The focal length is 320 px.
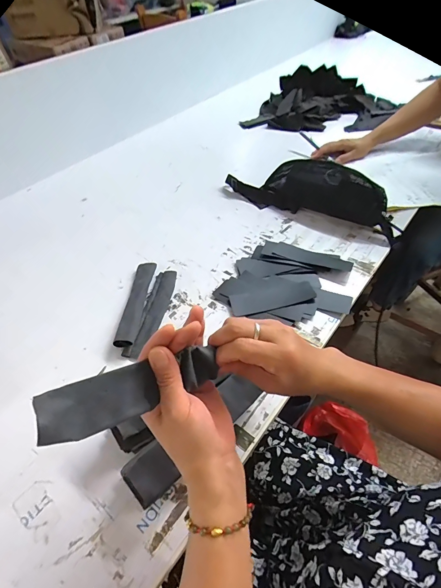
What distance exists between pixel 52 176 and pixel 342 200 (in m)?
0.782

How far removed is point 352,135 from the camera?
1004 mm

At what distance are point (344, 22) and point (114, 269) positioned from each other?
68.58 inches

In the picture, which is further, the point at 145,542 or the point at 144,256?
the point at 144,256

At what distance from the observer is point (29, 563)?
349 mm

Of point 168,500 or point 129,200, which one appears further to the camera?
point 129,200

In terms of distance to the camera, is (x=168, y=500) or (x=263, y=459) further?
(x=263, y=459)

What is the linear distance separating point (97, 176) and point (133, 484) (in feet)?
2.589

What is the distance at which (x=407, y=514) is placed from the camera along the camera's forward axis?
28.0cm

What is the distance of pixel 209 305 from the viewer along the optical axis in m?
0.577

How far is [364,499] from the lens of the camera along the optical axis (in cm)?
48.5

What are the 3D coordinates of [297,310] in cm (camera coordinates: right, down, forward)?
(13.0, 2.8, 54.7)

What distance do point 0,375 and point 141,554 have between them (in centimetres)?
33.7

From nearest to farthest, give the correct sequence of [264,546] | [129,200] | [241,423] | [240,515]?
1. [240,515]
2. [241,423]
3. [264,546]
4. [129,200]

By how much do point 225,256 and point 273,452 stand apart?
1.226 ft

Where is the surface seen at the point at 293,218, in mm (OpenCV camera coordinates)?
(163, -169, 726)

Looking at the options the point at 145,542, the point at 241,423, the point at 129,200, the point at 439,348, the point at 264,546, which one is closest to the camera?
the point at 145,542

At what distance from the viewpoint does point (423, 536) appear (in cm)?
25.4

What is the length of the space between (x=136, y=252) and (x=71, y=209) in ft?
0.839

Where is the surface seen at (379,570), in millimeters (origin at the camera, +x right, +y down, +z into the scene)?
(121, 210, 245)

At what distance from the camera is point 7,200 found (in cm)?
85.1

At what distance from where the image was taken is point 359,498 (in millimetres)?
491

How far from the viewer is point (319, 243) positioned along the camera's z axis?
681 mm
